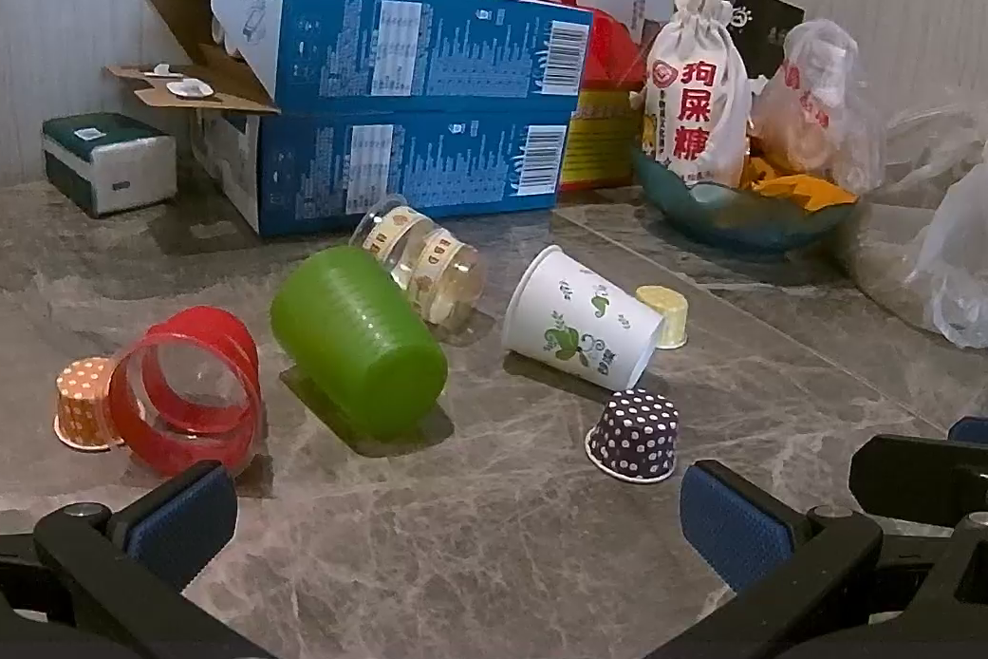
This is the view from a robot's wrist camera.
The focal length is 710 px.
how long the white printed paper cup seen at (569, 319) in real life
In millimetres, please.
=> around 84 mm
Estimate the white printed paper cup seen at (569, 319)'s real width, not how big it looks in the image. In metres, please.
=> Close to 0.056 m.
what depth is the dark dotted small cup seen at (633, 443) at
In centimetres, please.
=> Around 33.2 cm.
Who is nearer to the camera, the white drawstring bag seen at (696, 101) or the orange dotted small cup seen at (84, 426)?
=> The orange dotted small cup, it seems.
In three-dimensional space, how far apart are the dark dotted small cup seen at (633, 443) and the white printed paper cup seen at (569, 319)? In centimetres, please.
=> Around 8.4 cm.
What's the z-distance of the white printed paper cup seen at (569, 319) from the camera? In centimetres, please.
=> I'd say 38.7 cm.
